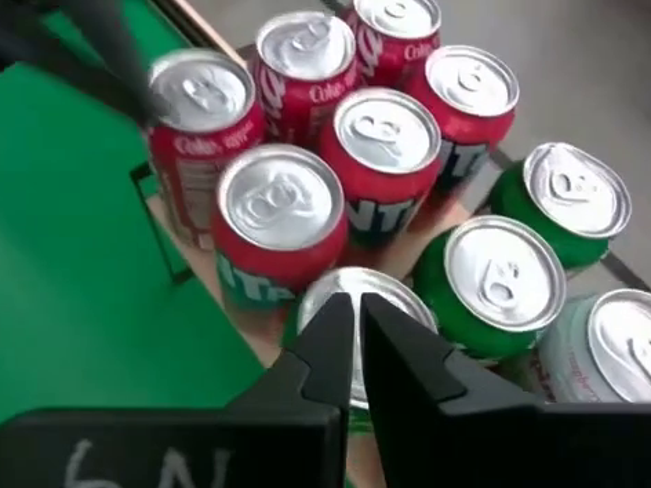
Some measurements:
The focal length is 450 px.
**Question:** What depth does the camera see the point at (253,163) at? No need to be exact.
**Answer:** approx. 0.20 m

**Question:** For this photo, is the point at (71,313) or the point at (186,445) closer to the camera?
**Answer:** the point at (186,445)

**Question:** Compute the depth of the point at (236,35) in camera coordinates. No need to be exact.
**Answer:** approx. 1.83 m

